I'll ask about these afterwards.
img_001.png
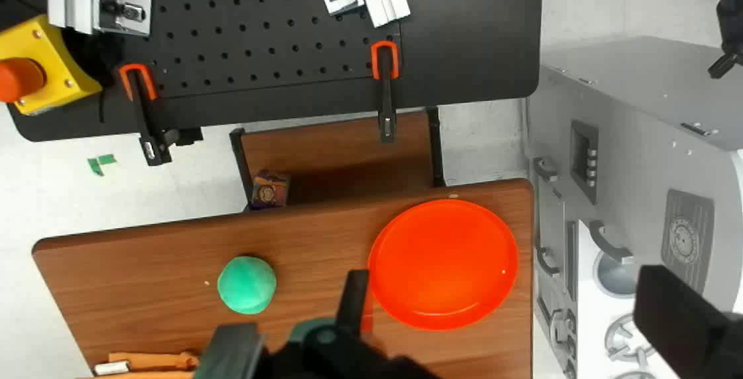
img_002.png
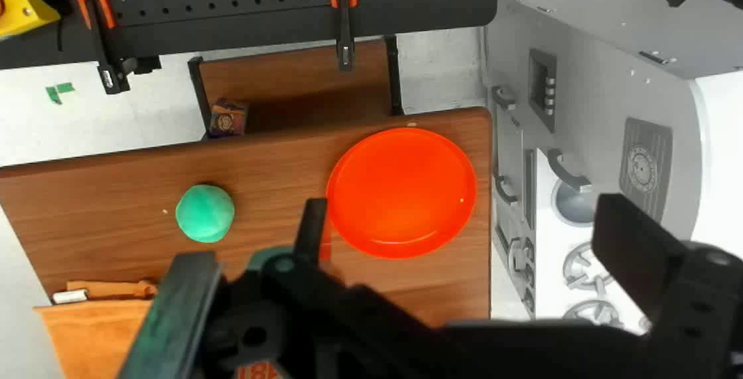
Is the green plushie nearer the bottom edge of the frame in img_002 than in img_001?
No

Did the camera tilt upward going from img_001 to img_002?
No

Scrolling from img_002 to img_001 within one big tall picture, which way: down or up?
Up

